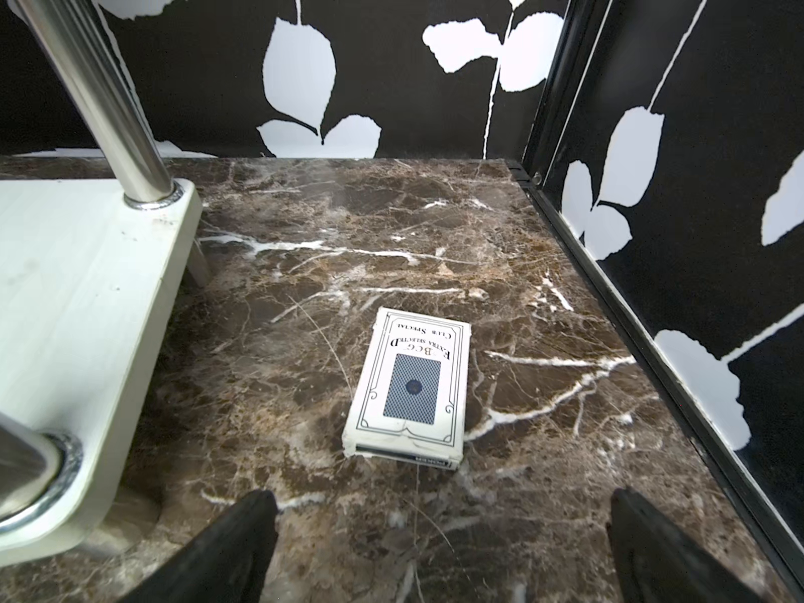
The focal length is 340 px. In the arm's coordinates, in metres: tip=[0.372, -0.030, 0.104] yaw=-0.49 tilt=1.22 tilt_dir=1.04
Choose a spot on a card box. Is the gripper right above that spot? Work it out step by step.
Card box: pixel (410, 385)
Going straight down, the gripper lands at: (416, 566)
Gap right in the picture ≈ -0.008 m
Gap up in the picture ≈ 0.079 m
Picture right, in the arm's axes = (cos(yaw), sin(yaw)) = (cos(-0.49), sin(-0.49)) = (0.882, -0.471)
Picture up, in the arm's axes = (-sin(yaw), cos(yaw)) = (0.471, 0.882)
Move = gap right * picture right + gap up * picture up = -0.008 * (0.882, -0.471) + 0.079 * (0.471, 0.882) = (0.030, 0.073) m
Target = tip + move = (0.372, -0.030) + (0.030, 0.073) = (0.402, 0.043) m
Distance to move = sqrt(0.030^2 + 0.073^2) = 0.079 m
Lined up (within 0.02 m)? 0.079 >= 0.02, so no
